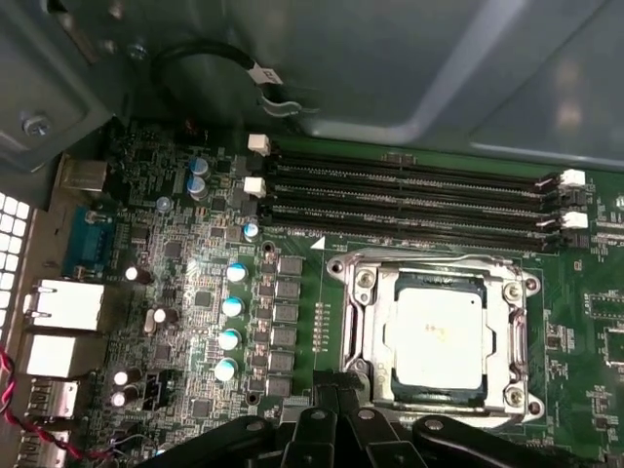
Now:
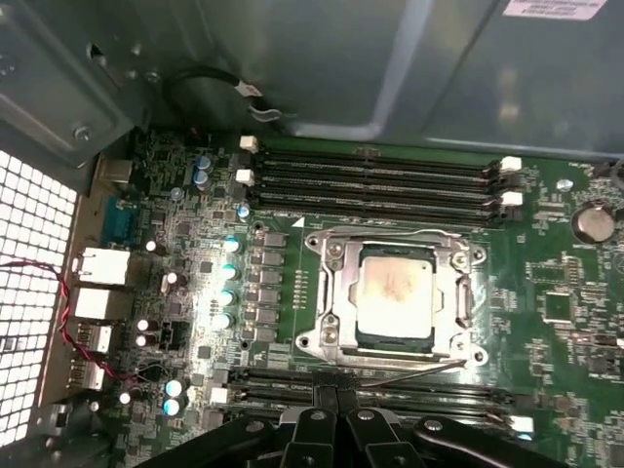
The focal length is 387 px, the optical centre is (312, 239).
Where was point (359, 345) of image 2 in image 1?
[396, 398]
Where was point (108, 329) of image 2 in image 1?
[74, 385]
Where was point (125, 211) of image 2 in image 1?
[96, 226]
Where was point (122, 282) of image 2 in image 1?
[93, 326]
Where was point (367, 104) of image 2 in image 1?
[410, 100]
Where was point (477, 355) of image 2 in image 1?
[531, 406]
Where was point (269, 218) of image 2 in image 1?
[282, 238]
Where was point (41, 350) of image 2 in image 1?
out of view
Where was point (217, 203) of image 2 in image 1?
[216, 217]
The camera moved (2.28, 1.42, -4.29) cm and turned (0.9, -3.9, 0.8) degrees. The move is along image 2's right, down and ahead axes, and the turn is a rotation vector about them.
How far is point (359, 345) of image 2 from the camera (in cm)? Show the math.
In image 1: (396, 398)
Lens distortion: small
Without the rotation = (396, 398) rotated by (-0.9, 3.9, -0.8) degrees = (427, 407)
Shift in x = 427 - 359 = 68 px
Pixels from centre = 427 - 312 = 115 px
Depth = (focal length · move right - pixels from centre · move ahead) / shift = (387 · 2.28 - 115 · (-4.29)) / 68 = (882.36 - (-493.35)) / 68 = 1375.71 / 68 = 20.2 cm
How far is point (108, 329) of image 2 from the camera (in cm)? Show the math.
In image 1: (74, 385)
Lens distortion: small
Without the rotation = (74, 385) rotated by (-0.9, 3.9, -0.8) degrees = (110, 389)
Shift in y = 389 - 329 = 60 px
Pixels from centre = 389 - 239 = 150 px
Depth = (focal length · move down - pixels from centre · move ahead) / shift = (387 · 1.42 - 150 · (-4.29)) / 60 = (549.54 - (-643.5)) / 60 = 1193.04 / 60 = 19.9 cm
